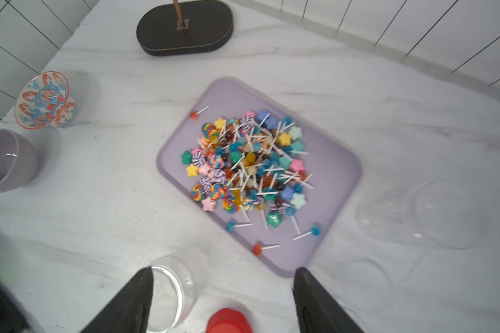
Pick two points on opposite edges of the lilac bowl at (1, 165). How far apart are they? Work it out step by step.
Real size ≈ 12.0 cm
Edges: (1, 128), (1, 192)
Size in the image = 192 − 128 = 64 px
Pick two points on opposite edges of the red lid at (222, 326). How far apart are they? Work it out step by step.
Real size ≈ 6.3 cm
Edges: (207, 326), (250, 326)
Size in the image = 250 − 207 = 43 px
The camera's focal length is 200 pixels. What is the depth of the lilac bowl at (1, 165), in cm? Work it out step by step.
Depth = focal length × real size / size in the image = 200 × 12.0 / 64 = 37.5 cm
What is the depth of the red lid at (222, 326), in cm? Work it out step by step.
Depth = focal length × real size / size in the image = 200 × 6.3 / 43 = 29.3 cm
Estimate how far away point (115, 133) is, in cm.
42.2
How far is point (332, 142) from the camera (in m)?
0.35
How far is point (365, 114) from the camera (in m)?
0.35
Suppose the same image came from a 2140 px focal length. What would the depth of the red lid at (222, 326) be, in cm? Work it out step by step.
Depth = focal length × real size / size in the image = 2140 × 6.3 / 43 = 313.5 cm
